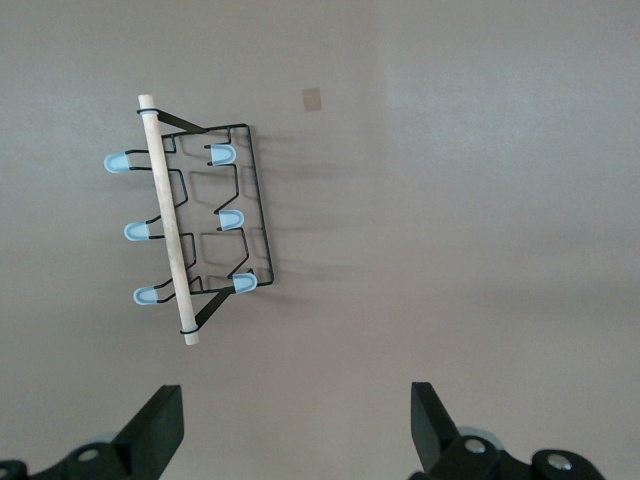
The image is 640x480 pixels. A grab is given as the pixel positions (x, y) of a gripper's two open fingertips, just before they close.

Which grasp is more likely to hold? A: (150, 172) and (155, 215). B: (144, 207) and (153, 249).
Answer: B

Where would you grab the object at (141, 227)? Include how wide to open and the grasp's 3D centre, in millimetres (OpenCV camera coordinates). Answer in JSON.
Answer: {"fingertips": [[148, 209], [150, 245]], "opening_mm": 41, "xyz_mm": [-195, -19, 433]}

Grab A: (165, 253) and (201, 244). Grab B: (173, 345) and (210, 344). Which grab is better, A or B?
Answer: A

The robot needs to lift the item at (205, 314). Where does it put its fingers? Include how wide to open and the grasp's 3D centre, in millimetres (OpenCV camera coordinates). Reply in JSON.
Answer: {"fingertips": [[157, 236], [206, 234]], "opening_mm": 52, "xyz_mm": [-149, -10, 408]}

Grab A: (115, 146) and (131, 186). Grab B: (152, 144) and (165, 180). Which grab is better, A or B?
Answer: A

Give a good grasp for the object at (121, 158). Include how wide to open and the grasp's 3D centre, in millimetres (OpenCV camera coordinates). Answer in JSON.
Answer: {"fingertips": [[127, 144], [138, 181]], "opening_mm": 40, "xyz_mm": [-207, -88, 420]}

